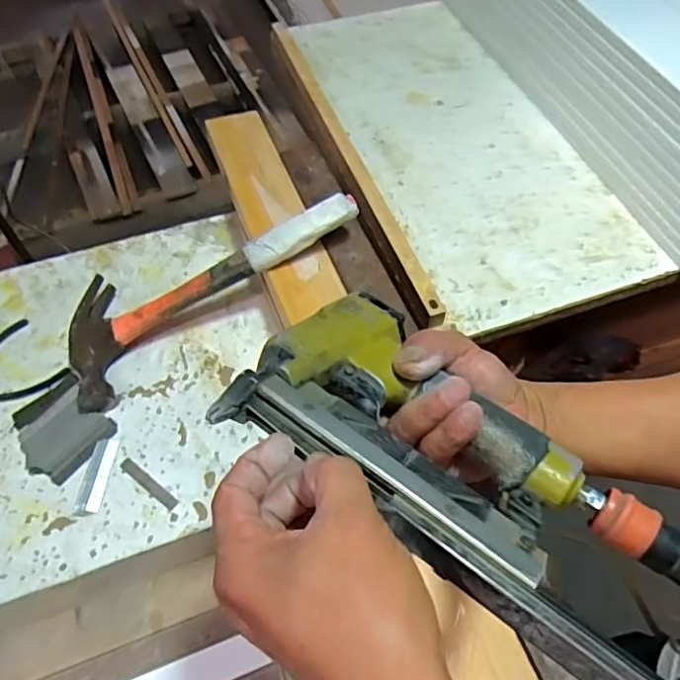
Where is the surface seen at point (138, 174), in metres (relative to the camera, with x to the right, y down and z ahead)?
(-0.569, -0.469, 1.664)

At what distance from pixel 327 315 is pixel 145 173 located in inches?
59.09

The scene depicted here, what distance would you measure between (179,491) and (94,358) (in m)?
0.145

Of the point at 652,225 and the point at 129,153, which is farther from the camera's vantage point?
the point at 129,153

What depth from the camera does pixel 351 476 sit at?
0.776 ft

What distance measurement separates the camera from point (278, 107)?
1.793 metres

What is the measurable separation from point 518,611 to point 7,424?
1.525 feet

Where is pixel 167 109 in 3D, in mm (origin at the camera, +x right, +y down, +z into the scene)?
(-528, -707, 1799)

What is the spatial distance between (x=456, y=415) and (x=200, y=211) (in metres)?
1.506

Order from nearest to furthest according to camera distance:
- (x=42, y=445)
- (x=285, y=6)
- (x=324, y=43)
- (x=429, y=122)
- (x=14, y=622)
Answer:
(x=14, y=622) < (x=42, y=445) < (x=429, y=122) < (x=324, y=43) < (x=285, y=6)

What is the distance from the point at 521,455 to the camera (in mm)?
307

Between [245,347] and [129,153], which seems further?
[129,153]

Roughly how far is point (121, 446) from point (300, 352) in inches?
10.91

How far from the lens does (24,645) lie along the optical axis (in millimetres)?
395

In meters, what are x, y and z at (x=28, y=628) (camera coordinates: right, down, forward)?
(-0.213, 0.197, 0.402)

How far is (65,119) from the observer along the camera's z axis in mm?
1779

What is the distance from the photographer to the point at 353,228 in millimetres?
553

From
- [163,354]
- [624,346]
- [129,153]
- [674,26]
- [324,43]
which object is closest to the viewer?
[163,354]

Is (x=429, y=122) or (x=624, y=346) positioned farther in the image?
(x=624, y=346)

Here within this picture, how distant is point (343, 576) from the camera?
20.2 centimetres

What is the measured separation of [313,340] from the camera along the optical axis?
0.319 m

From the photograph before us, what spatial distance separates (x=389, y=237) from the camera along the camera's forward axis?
624 mm

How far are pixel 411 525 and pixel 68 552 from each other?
33.4 centimetres
